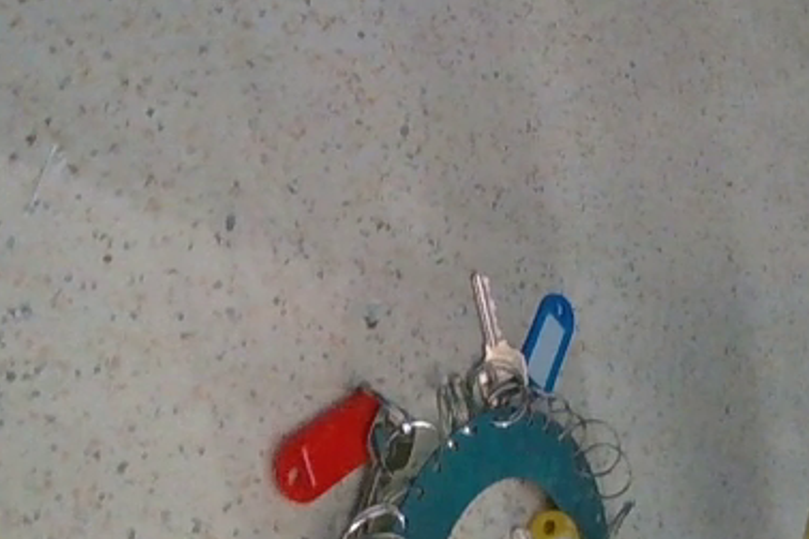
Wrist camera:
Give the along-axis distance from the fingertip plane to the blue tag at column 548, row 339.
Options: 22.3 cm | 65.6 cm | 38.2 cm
22.3 cm
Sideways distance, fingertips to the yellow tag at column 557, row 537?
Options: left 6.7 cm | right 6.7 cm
right 6.7 cm
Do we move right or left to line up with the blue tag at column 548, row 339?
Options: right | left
right
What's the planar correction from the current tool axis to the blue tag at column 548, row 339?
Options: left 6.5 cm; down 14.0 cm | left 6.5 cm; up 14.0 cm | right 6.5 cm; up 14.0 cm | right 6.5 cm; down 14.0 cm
right 6.5 cm; down 14.0 cm
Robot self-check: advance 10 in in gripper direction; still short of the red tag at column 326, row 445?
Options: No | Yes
No
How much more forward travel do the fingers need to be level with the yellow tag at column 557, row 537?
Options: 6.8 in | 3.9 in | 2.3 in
6.8 in
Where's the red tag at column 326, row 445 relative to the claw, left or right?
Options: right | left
left
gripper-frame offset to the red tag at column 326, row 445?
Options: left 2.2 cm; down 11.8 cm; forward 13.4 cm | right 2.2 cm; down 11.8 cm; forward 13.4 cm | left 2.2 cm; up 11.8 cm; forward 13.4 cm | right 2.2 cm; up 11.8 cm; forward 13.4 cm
left 2.2 cm; down 11.8 cm; forward 13.4 cm
